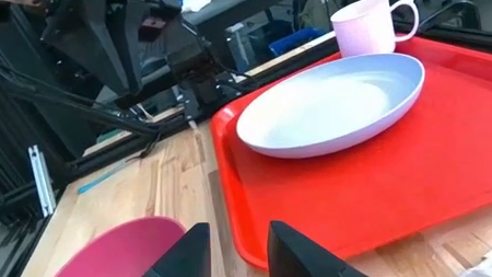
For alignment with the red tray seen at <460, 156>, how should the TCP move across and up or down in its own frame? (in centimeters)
Right: 23.6 centimeters / down: 4.7 centimeters.
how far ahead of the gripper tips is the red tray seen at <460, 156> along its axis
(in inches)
About 9.0 inches.
